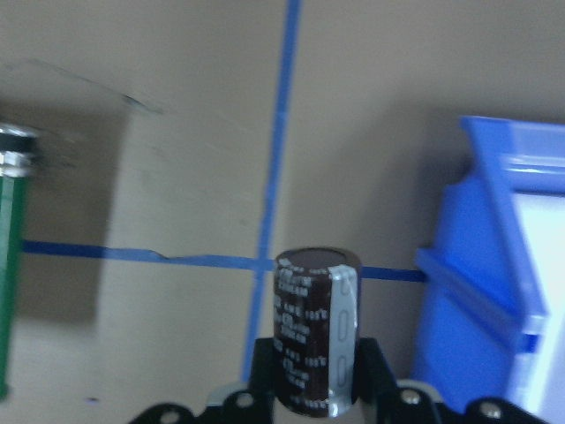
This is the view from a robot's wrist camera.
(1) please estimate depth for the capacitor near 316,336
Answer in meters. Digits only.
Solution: 0.134
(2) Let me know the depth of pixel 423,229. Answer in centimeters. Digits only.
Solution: 32.7
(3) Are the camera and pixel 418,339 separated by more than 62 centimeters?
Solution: no
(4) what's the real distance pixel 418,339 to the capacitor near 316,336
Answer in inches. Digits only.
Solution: 9.7
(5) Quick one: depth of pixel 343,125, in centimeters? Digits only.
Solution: 30.4
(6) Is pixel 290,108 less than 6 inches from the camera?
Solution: no
